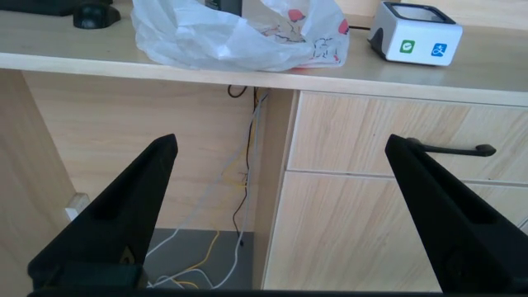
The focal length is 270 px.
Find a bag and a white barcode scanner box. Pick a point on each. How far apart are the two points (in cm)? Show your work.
Bag: at (191, 36), depth ≈ 23.3 cm
White barcode scanner box: at (415, 35), depth ≈ 36.8 cm
Offset in the image plane ≈ 27.9 cm
Depth offset = 36.8 - 23.3 = 13.5 cm
Total distance = sqrt(offset in the image plane^2 + depth offset^2) = sqrt(27.9^2 + 13.5^2) = 31.0 cm
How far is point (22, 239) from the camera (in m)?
0.883
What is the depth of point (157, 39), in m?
0.319
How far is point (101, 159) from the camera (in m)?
0.995
